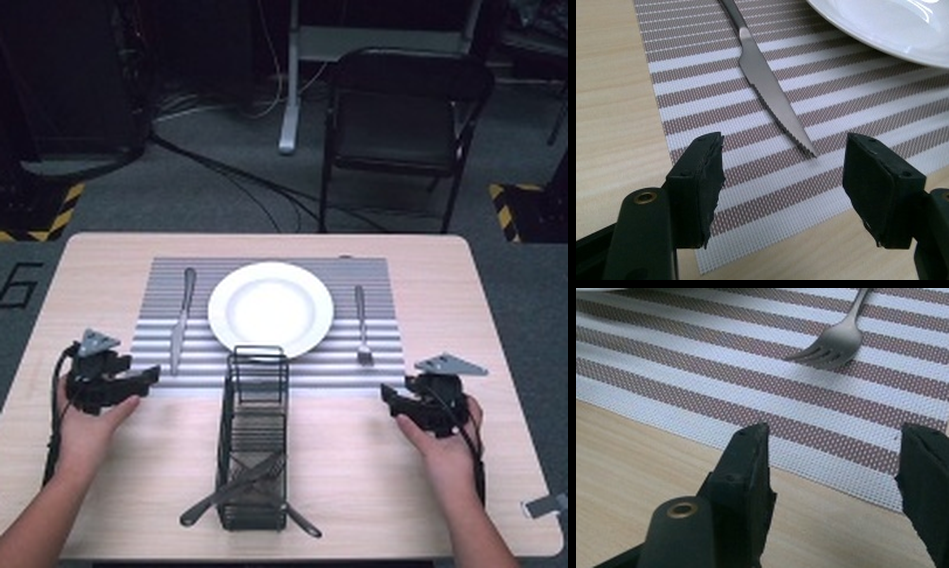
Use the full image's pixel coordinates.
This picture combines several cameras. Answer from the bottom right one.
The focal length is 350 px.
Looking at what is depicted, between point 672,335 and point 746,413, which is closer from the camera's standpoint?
point 746,413

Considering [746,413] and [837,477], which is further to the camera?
[746,413]

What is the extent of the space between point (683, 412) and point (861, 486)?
0.097 metres

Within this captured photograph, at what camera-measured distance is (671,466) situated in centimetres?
16.8

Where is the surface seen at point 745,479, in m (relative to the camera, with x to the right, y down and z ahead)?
(-0.003, 0.011, 0.074)

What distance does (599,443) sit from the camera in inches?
7.24

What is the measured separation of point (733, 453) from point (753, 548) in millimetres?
22

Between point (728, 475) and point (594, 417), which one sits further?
point (594, 417)

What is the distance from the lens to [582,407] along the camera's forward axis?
0.200 metres

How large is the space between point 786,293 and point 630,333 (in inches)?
3.95

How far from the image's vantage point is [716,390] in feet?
0.614

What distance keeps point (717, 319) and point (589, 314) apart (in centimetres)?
9.2

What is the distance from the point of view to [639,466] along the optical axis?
17.2cm

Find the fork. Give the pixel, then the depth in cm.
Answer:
(850, 324), 19.1 cm

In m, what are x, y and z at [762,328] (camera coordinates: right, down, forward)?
(0.001, -0.059, 0.206)

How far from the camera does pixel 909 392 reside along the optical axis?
16.2 centimetres

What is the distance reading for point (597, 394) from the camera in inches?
8.00

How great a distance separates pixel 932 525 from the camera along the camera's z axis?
0.247ft
